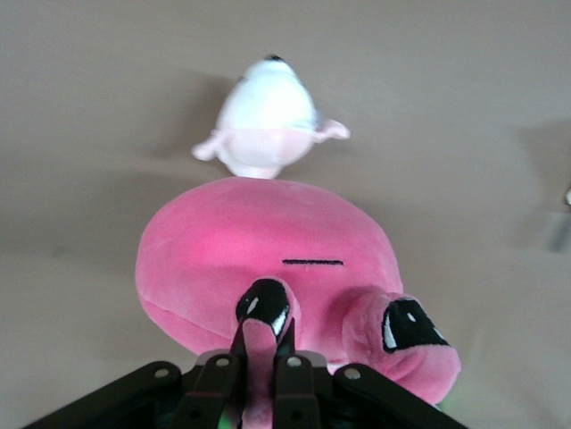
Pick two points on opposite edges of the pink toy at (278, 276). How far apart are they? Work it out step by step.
Real size: about 15.7 cm
Edge pixels: (139, 251), (417, 302)
Apparent size = sqrt((417 - 139)^2 + (302 - 251)^2) = 283 px
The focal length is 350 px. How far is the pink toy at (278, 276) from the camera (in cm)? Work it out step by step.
Distance from the camera = focal length * real size / apparent size = 350 * 15.7 / 283 = 19.4 cm
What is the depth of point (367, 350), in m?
0.163
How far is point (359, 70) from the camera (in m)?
0.515
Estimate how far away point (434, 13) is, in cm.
52.3
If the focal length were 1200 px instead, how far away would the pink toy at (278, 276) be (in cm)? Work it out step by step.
Distance from the camera = focal length * real size / apparent size = 1200 * 15.7 / 283 = 66.6 cm
